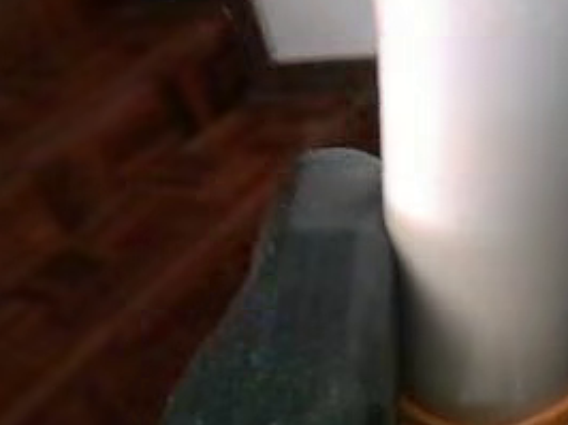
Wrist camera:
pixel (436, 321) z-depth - 7.5 cm
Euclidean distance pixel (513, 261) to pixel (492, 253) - 0.2 cm
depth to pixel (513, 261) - 6.9 cm
